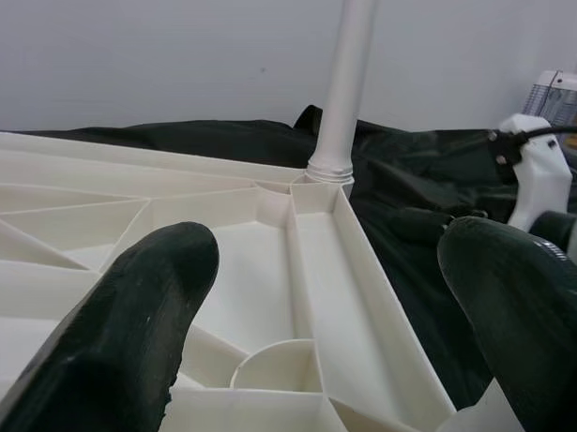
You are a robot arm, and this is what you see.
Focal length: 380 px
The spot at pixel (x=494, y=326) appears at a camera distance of 7.6cm.
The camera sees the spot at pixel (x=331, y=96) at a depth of 36.0cm.
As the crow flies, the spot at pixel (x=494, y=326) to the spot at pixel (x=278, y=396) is 8.0cm.
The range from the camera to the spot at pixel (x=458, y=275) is 9.2cm.
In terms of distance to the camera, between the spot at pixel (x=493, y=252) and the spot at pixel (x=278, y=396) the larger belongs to the spot at pixel (x=278, y=396).
